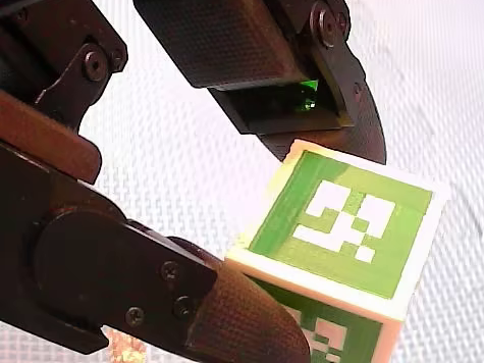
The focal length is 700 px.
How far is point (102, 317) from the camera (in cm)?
8.5
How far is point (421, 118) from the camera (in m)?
0.345
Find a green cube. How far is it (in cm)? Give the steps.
Position in the image: (338, 243)
Edges: (253, 226), (415, 287)
Apparent size = sqrt((415 - 253)**2 + (287 - 226)**2) = 173 px
Physical size ~ 3.0 cm
Distance from the camera = focal length * physical size / apparent size = 700 * 3.0 / 173 = 12.1 cm
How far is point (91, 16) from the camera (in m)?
0.129
